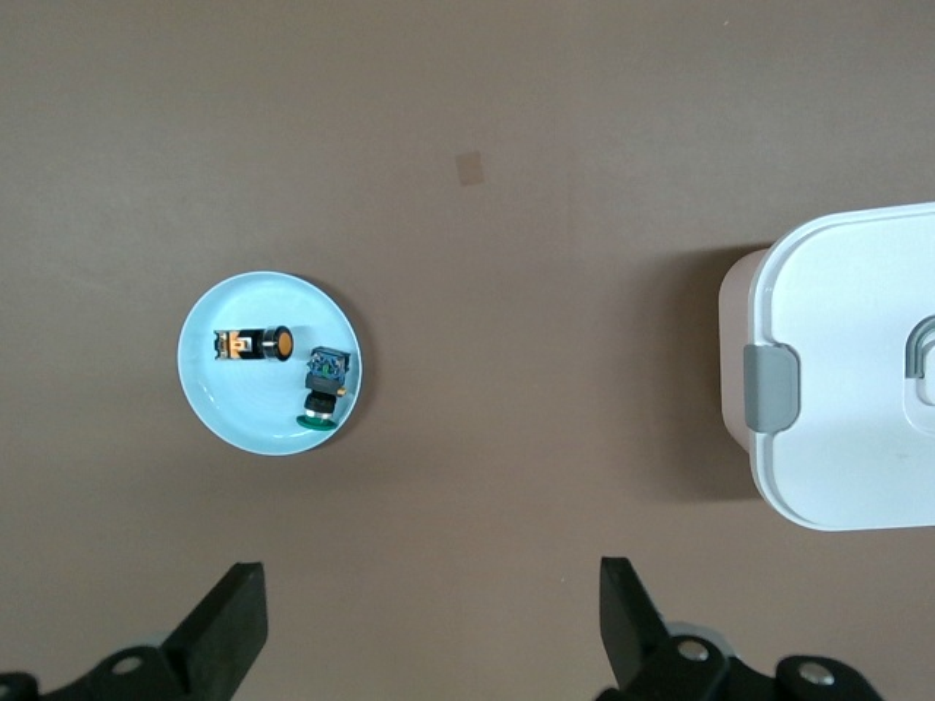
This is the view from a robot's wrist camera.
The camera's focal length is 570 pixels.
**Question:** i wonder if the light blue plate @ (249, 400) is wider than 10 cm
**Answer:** yes

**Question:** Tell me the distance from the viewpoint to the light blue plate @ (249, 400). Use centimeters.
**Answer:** 58.3 cm

